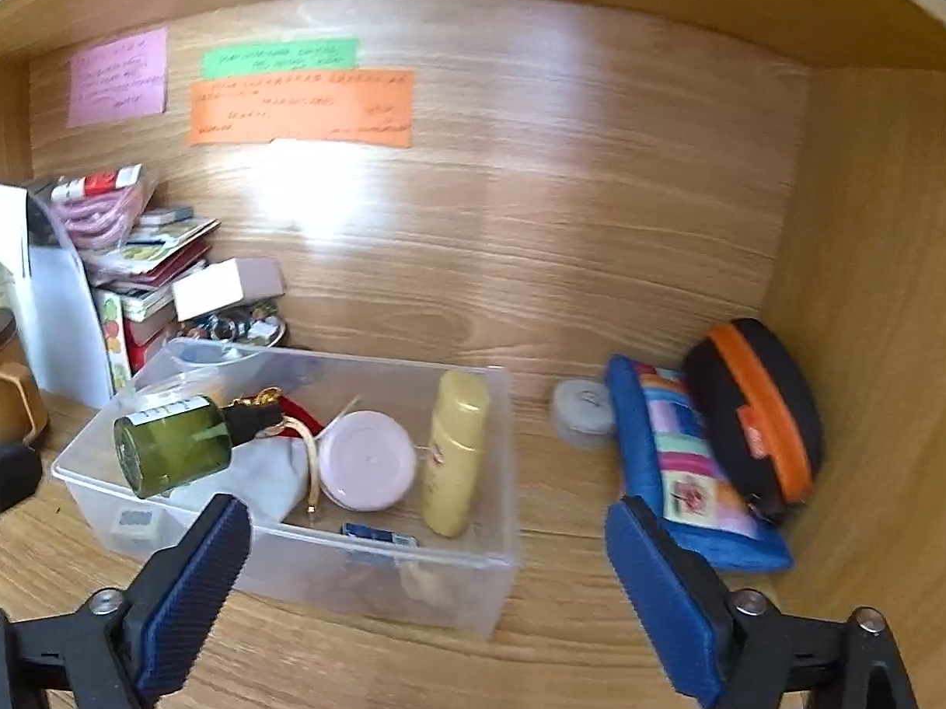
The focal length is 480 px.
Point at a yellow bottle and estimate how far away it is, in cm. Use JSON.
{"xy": [452, 466], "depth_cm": 25.5}
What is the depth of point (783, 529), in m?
0.244
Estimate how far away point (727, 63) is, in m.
0.252
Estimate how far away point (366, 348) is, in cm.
43.7
